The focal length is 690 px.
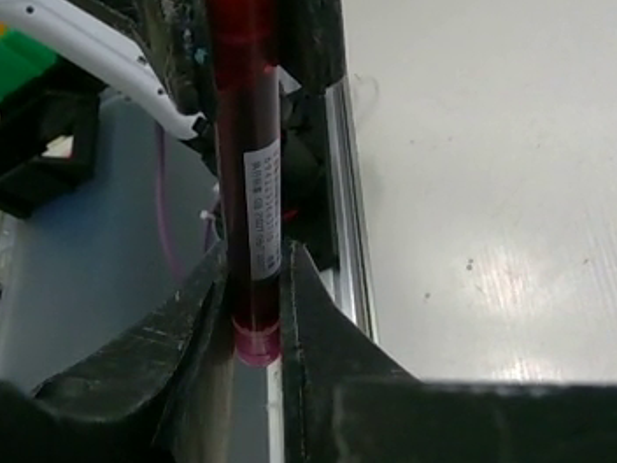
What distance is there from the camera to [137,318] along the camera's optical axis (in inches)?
28.24

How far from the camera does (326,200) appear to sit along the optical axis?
0.620 m

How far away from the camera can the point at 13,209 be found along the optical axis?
904 mm

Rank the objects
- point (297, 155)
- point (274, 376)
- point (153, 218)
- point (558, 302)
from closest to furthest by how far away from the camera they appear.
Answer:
point (274, 376) < point (558, 302) < point (297, 155) < point (153, 218)

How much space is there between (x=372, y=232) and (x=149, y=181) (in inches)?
12.75

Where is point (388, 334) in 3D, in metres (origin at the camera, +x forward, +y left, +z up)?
(0.547, -0.062, -0.079)

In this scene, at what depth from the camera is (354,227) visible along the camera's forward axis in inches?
23.77

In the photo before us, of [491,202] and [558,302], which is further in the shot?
[491,202]

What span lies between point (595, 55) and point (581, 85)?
0.028 m

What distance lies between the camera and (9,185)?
852 millimetres

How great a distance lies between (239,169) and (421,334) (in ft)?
1.467

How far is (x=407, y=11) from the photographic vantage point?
681 mm

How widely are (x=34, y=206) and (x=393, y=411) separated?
3.106 feet

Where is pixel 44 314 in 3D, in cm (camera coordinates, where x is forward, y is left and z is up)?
(81.5, 31.3, -9.8)

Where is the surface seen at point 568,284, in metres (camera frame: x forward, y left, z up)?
(0.483, -0.178, -0.036)

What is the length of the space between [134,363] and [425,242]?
490mm

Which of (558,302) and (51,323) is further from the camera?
(51,323)

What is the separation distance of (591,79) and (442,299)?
0.207 m

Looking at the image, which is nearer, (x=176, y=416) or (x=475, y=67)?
(x=176, y=416)

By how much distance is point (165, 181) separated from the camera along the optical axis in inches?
30.82

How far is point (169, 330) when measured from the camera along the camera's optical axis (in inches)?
3.77

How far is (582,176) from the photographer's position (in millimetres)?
509

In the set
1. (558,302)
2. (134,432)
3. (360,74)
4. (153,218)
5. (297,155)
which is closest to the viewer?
(134,432)
